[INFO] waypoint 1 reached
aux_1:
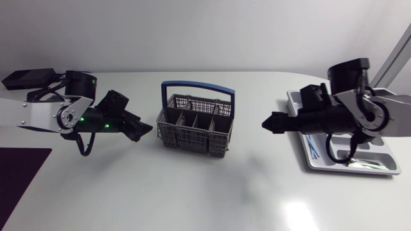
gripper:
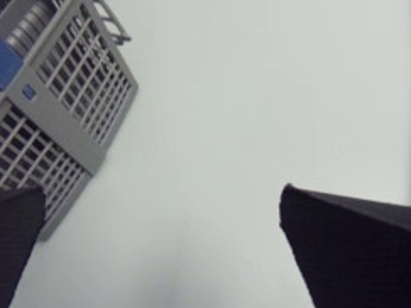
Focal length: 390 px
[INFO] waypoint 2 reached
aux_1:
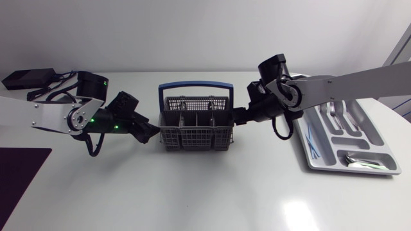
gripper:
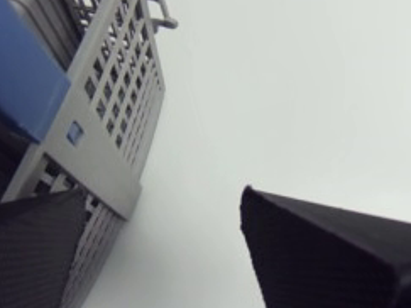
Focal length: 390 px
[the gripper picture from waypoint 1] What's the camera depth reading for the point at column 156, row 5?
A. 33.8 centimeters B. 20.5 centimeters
A
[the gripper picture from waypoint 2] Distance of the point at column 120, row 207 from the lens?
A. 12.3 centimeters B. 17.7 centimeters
B
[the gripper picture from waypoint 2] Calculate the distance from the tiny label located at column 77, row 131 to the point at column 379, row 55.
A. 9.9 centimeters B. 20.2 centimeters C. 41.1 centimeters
B
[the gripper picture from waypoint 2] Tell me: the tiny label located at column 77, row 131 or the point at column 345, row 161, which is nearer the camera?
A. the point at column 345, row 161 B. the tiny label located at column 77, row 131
B
